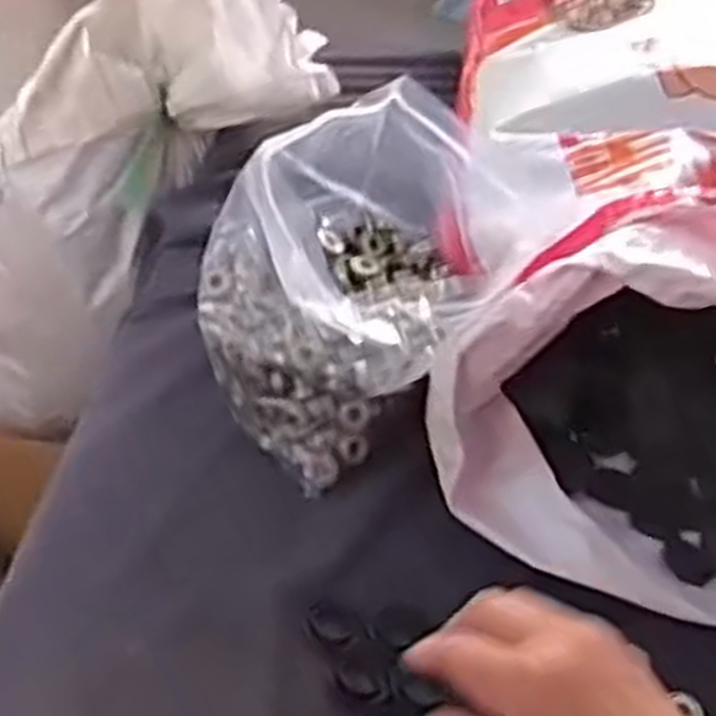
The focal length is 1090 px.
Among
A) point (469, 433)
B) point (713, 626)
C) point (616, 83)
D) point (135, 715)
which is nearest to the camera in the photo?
point (135, 715)

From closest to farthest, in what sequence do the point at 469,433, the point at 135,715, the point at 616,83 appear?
the point at 135,715 < the point at 469,433 < the point at 616,83

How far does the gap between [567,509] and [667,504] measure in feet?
0.32

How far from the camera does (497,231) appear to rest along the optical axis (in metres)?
0.72

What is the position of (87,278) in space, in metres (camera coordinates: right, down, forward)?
(-0.229, -0.068, 0.925)

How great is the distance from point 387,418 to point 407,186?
16.8 centimetres

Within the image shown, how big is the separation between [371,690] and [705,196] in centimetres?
34.3

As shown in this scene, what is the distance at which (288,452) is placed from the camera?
0.71m

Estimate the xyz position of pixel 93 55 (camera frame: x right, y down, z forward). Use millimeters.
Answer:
(-225, -257, 912)

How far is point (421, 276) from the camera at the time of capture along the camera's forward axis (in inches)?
30.41

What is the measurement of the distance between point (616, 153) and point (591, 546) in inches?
11.50

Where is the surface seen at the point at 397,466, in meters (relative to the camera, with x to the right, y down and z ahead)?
(0.025, 0.069, 0.701)

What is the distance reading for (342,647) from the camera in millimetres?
607

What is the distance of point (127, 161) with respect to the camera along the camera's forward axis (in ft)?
3.08

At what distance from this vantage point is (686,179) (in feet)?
2.39

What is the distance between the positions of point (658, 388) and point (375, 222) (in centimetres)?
23.5

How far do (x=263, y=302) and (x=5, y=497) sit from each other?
1.814 feet

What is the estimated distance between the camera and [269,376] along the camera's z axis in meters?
0.69

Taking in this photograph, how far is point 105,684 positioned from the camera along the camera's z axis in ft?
1.87

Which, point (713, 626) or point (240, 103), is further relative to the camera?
point (240, 103)

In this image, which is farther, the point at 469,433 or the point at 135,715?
the point at 469,433

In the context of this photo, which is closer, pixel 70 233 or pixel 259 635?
pixel 259 635

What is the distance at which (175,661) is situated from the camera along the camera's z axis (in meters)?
0.58
